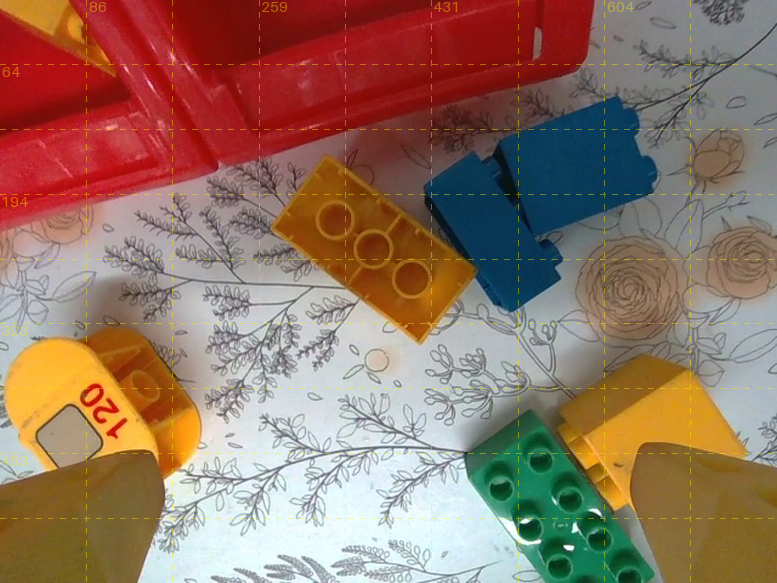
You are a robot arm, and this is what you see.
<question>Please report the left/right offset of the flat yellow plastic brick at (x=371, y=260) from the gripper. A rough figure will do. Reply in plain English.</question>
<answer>Roughly 8 mm to the left.</answer>
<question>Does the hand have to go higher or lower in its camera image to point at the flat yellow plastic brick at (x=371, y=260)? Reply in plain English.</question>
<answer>Up from the camera's view.</answer>
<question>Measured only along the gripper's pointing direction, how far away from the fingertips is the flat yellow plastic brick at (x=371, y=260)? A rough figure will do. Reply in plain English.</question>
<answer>It's 81 mm.</answer>
